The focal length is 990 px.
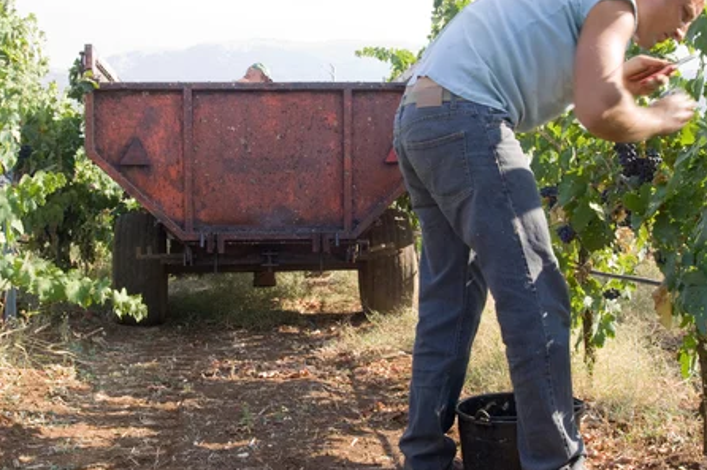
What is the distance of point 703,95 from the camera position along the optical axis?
11.7 ft

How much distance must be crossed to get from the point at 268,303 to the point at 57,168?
6.97 ft

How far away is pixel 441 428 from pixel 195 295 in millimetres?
5939

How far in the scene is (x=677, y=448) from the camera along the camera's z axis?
12.4 ft

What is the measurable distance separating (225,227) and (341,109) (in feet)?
3.87

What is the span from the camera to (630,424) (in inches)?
159

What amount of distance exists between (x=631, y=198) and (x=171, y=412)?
2.56 meters

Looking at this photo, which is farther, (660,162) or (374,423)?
(374,423)

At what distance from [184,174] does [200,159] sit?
16 centimetres

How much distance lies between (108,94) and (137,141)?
385 millimetres

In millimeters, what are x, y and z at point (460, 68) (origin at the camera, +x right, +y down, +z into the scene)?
(301, -469, 2783)

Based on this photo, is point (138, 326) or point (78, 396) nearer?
point (78, 396)

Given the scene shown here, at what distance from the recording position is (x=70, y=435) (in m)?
4.31

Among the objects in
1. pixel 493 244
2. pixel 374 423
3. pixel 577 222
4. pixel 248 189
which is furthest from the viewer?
pixel 248 189

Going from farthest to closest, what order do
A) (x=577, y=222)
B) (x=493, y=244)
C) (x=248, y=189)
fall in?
(x=248, y=189)
(x=577, y=222)
(x=493, y=244)

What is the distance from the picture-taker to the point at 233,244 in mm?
7323

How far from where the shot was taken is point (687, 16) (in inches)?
109

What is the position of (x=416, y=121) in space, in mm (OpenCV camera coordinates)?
(180, -328, 2836)

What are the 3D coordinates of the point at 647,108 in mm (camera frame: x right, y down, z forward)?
(785, -339, 2644)

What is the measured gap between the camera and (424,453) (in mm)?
3194

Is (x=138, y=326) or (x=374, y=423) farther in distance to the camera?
(x=138, y=326)

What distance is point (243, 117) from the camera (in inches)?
273

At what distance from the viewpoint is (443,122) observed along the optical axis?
9.06 ft
